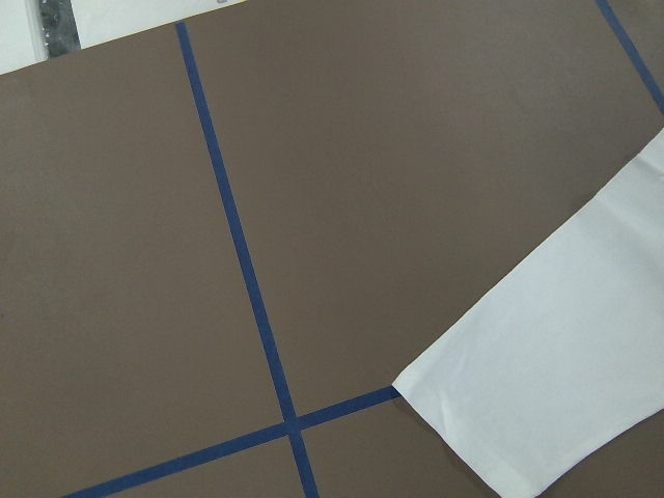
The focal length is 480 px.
Pixel column 31, row 217 has a depth from the camera of 428 mm.
Pixel column 479, row 239 has a depth from the camera of 408 mm.
Pixel column 396, row 237 has a depth from the camera of 411 mm.
Pixel column 119, row 361 has a depth from the camera of 391 mm.
Pixel column 230, row 299 has a depth from the camera of 402 mm.
